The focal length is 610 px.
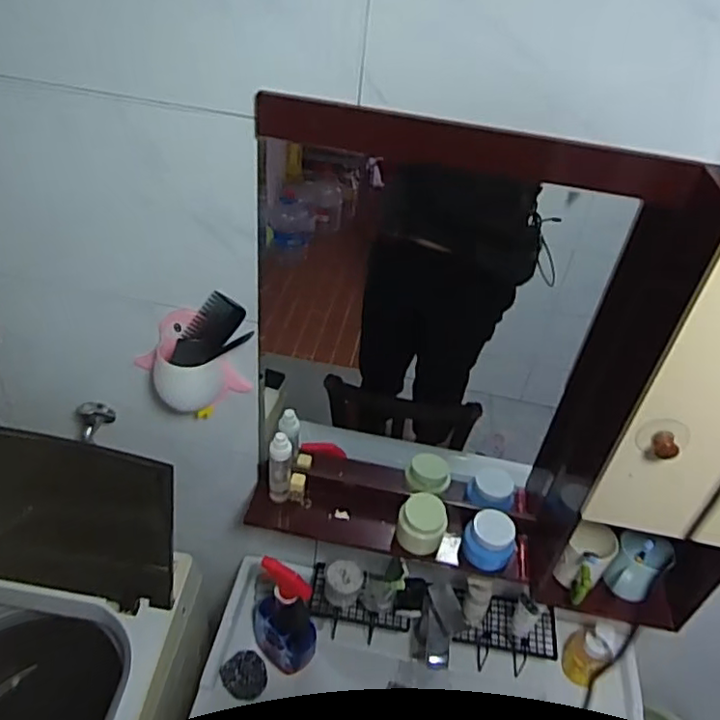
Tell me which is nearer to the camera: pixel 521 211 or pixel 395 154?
pixel 395 154

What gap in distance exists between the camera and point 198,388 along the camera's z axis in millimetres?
958

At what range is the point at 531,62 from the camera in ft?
2.147

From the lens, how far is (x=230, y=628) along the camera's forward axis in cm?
125.0

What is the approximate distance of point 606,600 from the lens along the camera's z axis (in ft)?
3.443

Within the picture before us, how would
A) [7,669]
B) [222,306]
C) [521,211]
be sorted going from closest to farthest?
[222,306] → [521,211] → [7,669]

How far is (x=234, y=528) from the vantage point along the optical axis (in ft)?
4.285

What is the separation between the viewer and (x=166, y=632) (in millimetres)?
1171

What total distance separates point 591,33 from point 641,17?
47 millimetres

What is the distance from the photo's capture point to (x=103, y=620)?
1233 millimetres

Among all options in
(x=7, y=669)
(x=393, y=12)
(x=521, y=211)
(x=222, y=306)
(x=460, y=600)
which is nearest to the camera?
(x=393, y=12)

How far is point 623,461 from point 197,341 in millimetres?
621

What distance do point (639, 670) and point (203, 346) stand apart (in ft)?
3.388

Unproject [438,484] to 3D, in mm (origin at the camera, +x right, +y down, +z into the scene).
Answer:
(143, 228, 1111)

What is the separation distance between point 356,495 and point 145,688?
1.696 feet

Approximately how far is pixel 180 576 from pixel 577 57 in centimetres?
111.2

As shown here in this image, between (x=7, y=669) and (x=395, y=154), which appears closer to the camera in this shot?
(x=395, y=154)

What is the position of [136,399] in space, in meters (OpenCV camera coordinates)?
(-0.439, 0.077, 1.199)

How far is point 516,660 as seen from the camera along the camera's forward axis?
1.212 m

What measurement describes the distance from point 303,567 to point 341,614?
0.413ft

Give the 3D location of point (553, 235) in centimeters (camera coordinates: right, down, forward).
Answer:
(86.7, -56.0, 273.4)

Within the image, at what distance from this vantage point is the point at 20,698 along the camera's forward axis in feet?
5.013

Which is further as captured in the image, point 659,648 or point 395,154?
point 659,648
